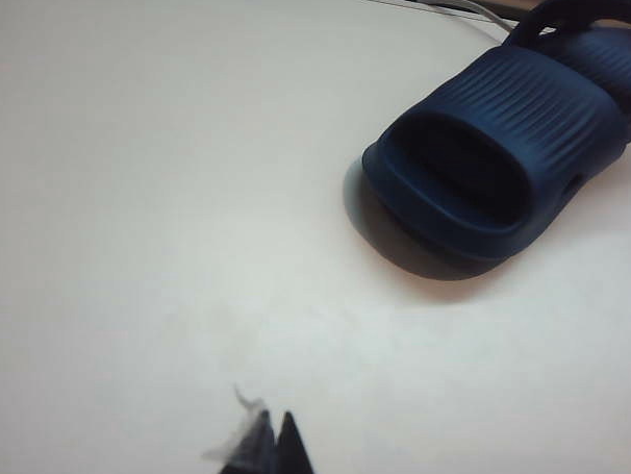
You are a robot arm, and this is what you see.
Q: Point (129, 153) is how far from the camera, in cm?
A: 26.1 cm
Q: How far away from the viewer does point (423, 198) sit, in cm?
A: 23.5 cm
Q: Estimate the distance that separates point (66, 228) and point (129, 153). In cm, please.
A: 6.1 cm
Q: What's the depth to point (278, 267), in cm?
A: 23.1 cm
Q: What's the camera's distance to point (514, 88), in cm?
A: 27.9 cm
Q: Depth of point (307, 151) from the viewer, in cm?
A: 30.1 cm
